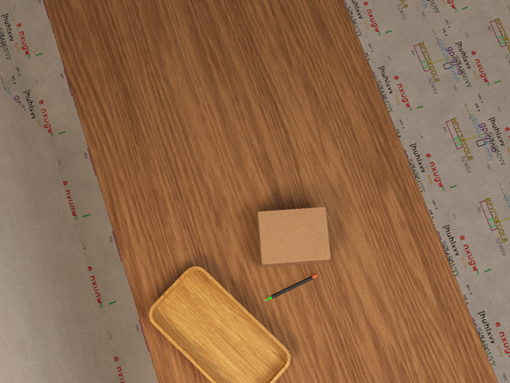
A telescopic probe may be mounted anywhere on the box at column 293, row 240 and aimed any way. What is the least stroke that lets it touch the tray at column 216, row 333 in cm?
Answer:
8 cm
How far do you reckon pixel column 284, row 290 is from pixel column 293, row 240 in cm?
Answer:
11 cm
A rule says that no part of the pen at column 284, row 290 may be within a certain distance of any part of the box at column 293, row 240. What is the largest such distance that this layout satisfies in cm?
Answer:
2 cm
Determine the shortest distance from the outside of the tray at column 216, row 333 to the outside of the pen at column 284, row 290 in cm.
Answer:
4 cm
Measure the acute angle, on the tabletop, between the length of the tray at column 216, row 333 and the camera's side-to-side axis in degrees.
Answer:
43 degrees
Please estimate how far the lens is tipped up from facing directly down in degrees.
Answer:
12 degrees
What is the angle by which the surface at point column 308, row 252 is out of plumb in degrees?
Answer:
90 degrees
